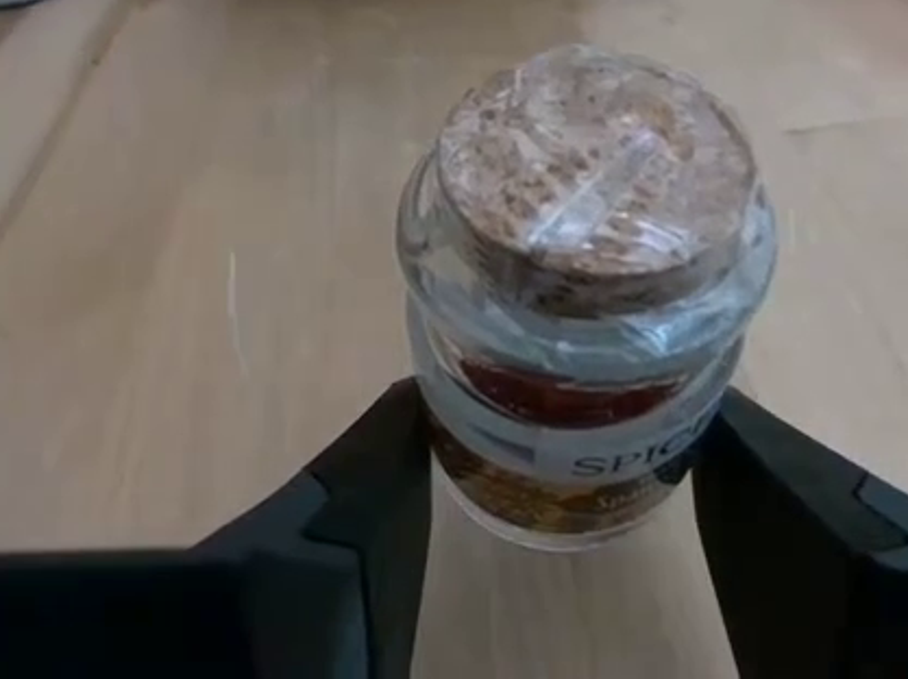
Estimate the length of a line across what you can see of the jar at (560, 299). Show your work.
Real size ~ 6.7 cm
Endpoints: (470, 515), (659, 66)
Size in pixels = sqrt((659 - 470)**2 + (515 - 66)**2) = 487 px
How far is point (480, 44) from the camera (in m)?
0.27
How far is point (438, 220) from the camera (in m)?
0.07
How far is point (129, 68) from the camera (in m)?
0.27
